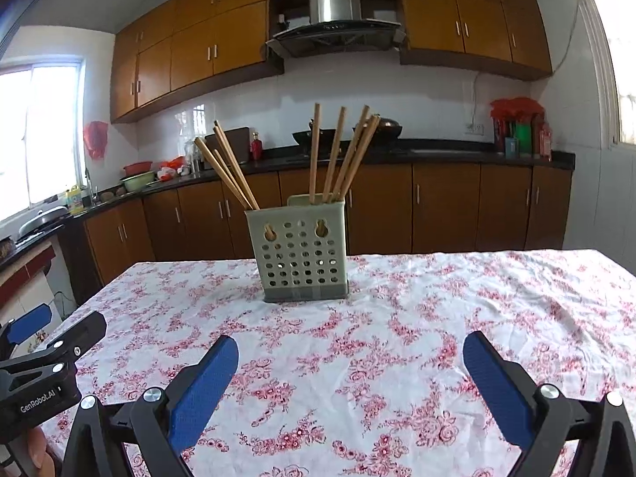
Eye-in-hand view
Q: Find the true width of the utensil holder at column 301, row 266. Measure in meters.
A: 0.13 meters.
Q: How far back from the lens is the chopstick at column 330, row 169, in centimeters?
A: 31 centimeters.
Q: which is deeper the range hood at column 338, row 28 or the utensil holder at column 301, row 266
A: The range hood.
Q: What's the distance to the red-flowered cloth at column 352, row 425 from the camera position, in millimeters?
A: 204 millimeters.
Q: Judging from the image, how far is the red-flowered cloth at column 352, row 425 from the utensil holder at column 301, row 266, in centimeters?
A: 23 centimeters.
